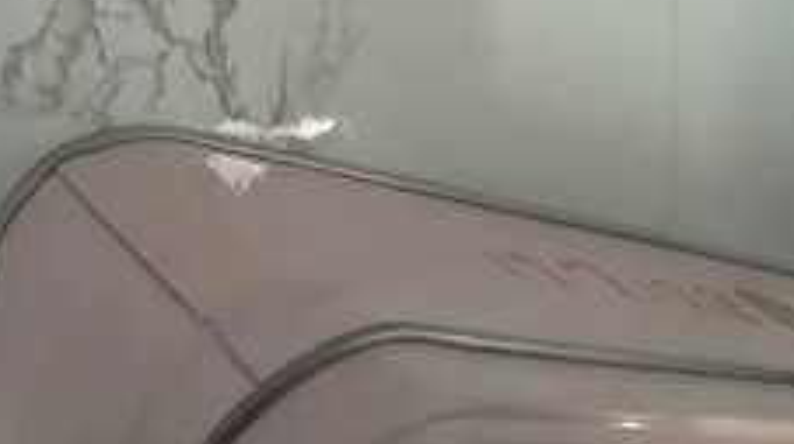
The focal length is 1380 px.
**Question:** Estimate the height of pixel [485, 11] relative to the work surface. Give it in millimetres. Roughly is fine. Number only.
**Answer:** 0

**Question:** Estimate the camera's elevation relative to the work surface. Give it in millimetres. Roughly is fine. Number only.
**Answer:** 147

